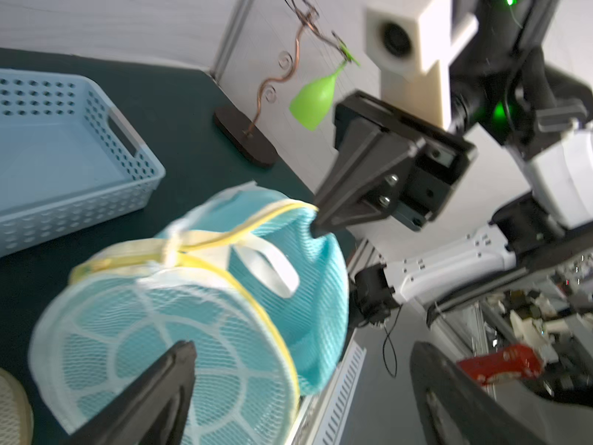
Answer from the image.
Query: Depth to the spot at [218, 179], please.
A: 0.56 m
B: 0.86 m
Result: A
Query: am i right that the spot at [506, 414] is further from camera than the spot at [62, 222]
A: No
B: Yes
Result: A
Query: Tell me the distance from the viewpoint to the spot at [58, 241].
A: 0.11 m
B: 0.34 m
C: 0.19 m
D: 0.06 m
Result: B
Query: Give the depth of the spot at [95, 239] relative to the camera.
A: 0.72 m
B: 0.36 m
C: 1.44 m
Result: B
